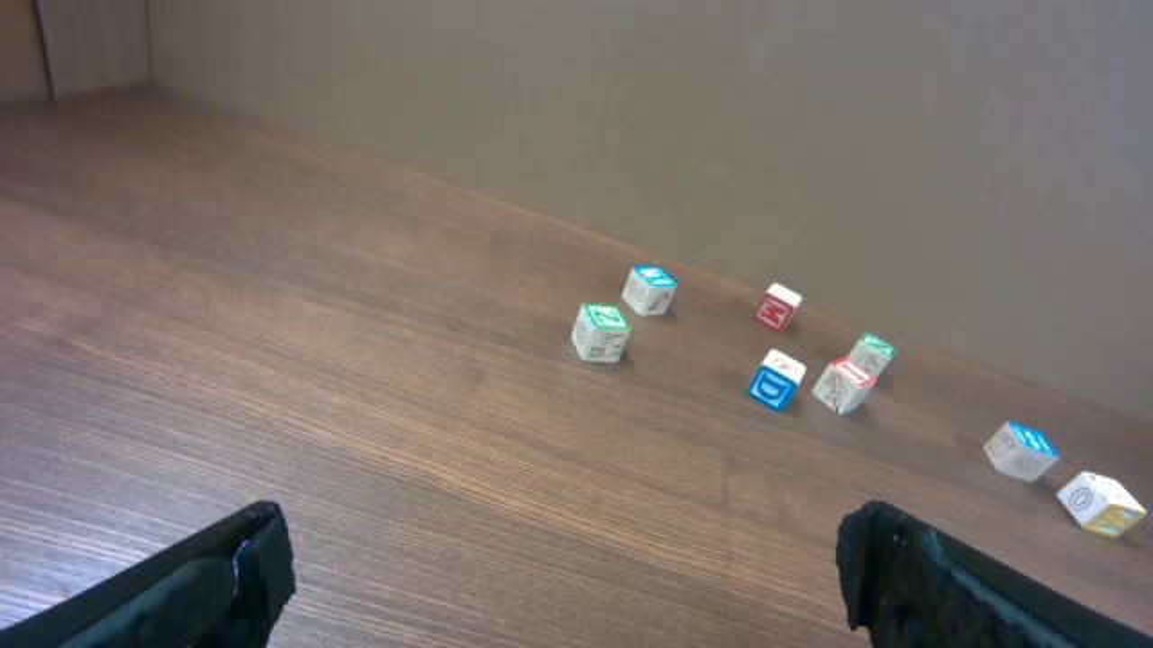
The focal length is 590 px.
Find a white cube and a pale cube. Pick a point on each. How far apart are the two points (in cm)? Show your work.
White cube: at (1022, 452), depth ~ 44.9 cm
Pale cube: at (1103, 506), depth ~ 41.8 cm
Difference in the image plane ~ 4.7 cm
Depth difference = 44.9 - 41.8 = 3.1 cm
Distance = sqrt(difference in the image plane**2 + depth difference**2) = sqrt(4.7**2 + 3.1**2) = 5.6 cm
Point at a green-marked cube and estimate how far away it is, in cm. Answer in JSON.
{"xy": [874, 351], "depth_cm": 51.0}
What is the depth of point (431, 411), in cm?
34.0
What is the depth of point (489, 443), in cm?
33.2
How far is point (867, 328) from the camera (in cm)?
62.3
